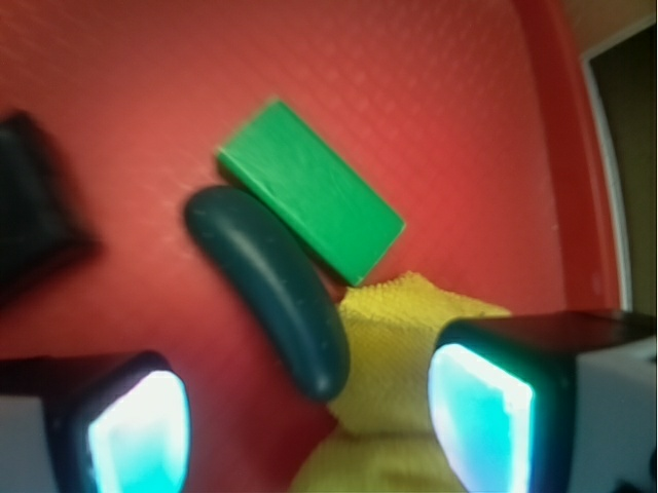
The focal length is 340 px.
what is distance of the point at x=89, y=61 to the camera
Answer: ~10.6 centimeters
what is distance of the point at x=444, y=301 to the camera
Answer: ~11.3 centimeters
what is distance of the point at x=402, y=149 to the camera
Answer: ~13.3 centimeters
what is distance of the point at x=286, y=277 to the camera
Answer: ~9.2 centimeters
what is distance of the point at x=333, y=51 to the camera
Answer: ~12.9 centimeters
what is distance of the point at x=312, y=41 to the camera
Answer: ~12.7 centimeters
